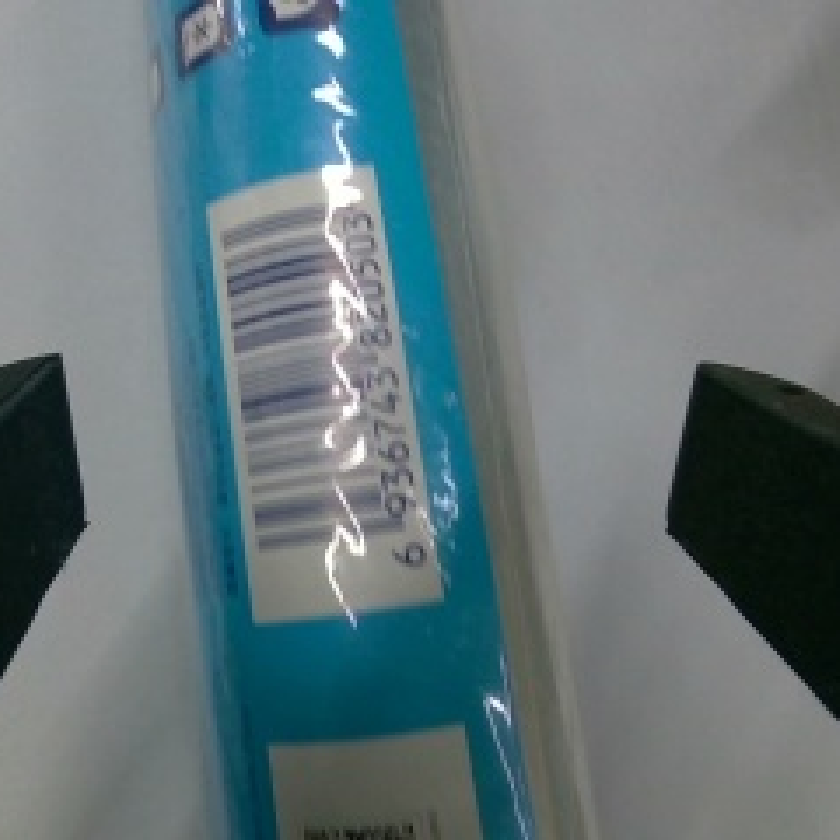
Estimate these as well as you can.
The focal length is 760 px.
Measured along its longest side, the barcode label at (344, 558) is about six centimetres.
